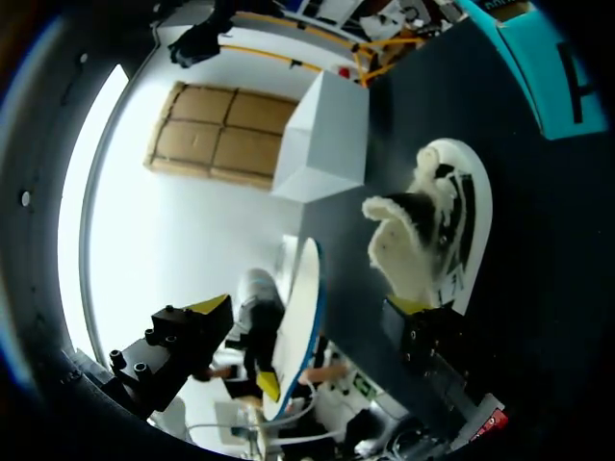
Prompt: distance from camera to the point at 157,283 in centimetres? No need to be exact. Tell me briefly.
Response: The depth is 126 cm.

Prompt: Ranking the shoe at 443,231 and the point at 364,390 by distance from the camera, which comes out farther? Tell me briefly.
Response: The point at 364,390 is farther.

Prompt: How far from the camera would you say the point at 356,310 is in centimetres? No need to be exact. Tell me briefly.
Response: 38 cm from the camera.

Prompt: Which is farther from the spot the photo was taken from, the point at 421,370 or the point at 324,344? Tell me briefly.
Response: The point at 324,344 is the more distant one.

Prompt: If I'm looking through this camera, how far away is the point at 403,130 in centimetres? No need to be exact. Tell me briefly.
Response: Approximately 32 cm.

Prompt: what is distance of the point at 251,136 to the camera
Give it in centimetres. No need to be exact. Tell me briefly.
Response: 138 cm from the camera.

